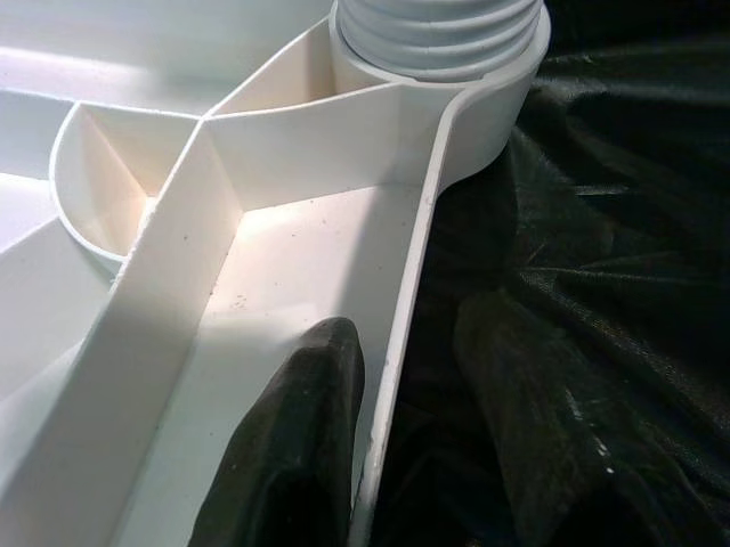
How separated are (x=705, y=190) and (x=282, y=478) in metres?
0.140

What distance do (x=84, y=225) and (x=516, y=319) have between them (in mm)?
102

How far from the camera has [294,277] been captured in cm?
12.9

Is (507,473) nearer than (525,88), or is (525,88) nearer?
(507,473)

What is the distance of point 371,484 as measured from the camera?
0.208 ft

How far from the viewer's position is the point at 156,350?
0.352 ft

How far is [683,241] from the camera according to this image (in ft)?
0.408

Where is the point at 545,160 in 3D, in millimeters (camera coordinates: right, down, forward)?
(54, -35, 141)

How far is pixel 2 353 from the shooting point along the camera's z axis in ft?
0.349

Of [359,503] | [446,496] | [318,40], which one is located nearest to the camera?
[359,503]

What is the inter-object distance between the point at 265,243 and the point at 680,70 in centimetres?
14.8

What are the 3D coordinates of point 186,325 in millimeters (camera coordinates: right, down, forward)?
(-47, 13, 118)

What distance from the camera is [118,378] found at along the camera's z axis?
9.6cm

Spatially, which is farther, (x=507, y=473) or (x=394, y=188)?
(x=394, y=188)

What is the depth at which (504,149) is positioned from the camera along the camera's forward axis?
143mm

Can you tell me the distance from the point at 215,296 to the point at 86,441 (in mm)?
48

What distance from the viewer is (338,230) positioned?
135mm

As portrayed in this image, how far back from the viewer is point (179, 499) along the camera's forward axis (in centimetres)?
10.2

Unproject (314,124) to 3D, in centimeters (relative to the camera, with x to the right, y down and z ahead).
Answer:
(-1.4, -3.8, 11.9)

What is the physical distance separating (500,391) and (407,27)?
0.079 meters

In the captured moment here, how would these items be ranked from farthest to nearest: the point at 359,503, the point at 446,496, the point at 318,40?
the point at 318,40
the point at 446,496
the point at 359,503

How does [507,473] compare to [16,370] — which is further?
[16,370]
